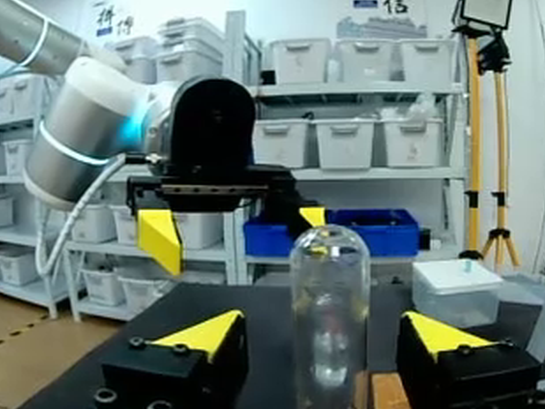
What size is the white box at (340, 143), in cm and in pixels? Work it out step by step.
Actual size ≈ 25.2 cm
Endpoints: (318, 143), (373, 143)
Size in the image = 373 - 318 = 55 px
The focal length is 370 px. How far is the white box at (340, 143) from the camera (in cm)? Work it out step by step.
Depth = focal length * actual size / size in the image = 370 * 25.2 / 55 = 169.5 cm
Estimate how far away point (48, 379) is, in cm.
122.2
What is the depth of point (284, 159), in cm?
177.4
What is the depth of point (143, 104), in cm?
39.2
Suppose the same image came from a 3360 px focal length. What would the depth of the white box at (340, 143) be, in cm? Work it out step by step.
Depth = focal length * actual size / size in the image = 3360 * 25.2 / 55 = 1539.5 cm
